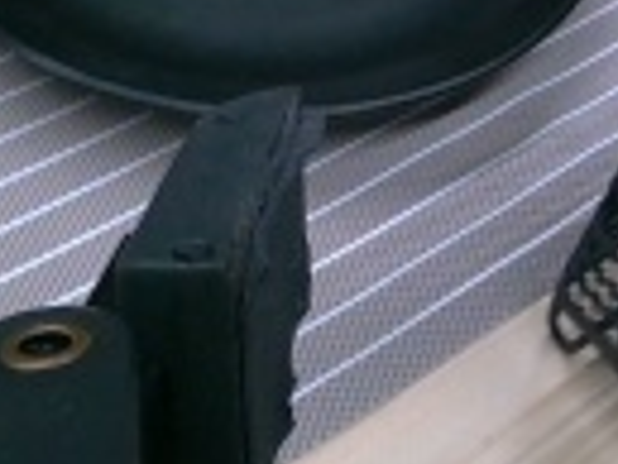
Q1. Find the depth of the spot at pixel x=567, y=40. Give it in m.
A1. ~0.304 meters

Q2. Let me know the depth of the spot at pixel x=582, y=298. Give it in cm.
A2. ~24.9 centimeters

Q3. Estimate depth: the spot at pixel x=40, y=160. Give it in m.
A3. ~0.276 meters

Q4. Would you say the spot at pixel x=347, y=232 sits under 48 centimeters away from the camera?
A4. yes

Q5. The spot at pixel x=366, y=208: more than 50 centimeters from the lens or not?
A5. no

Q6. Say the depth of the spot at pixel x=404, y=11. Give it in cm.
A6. ~29.7 centimeters

